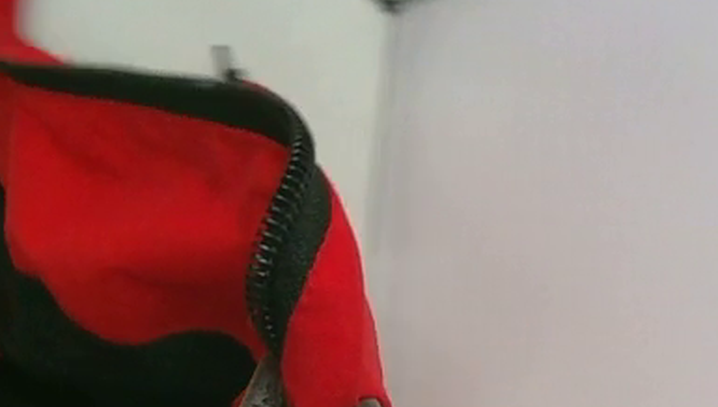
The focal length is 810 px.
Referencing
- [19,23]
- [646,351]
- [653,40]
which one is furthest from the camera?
[653,40]

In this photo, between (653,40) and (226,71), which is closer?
(226,71)

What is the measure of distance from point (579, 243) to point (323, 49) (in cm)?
32.9

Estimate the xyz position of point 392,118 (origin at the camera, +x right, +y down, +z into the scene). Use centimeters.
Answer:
(3.8, -9.6, 95.1)

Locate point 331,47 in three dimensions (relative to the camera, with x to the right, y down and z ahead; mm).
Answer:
(-31, -163, 875)

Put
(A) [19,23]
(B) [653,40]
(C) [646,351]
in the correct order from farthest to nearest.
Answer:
(B) [653,40] → (C) [646,351] → (A) [19,23]

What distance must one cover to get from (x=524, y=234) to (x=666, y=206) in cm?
13.5

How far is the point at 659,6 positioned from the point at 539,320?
1.073 ft

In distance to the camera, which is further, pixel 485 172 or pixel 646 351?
pixel 485 172

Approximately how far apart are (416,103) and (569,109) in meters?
0.187

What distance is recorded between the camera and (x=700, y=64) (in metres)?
0.766

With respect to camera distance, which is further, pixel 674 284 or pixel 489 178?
pixel 489 178

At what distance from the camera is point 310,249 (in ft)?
0.381

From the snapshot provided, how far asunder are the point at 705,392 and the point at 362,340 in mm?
615

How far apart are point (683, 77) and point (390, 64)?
0.335m

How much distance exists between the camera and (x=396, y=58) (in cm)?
98.3

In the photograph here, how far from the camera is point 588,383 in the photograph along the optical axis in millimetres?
707

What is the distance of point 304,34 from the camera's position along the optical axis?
840mm

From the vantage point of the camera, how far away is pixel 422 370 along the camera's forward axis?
0.805m

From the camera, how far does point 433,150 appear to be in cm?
90.7

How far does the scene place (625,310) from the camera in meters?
0.712

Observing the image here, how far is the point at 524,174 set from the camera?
82.7 cm

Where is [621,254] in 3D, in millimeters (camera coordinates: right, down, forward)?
(237, 48, 736)
